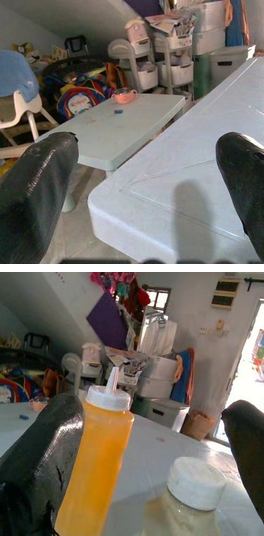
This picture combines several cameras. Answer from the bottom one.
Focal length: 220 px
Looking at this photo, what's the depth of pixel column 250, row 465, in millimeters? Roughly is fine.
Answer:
80
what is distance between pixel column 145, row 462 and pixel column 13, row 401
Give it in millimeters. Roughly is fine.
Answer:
1216
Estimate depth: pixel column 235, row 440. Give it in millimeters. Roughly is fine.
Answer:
93
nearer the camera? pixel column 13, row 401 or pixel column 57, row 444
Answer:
pixel column 57, row 444
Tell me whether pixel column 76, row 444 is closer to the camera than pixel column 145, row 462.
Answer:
yes
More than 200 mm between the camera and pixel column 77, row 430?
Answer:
no
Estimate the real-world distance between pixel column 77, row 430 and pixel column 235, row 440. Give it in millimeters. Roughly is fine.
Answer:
65
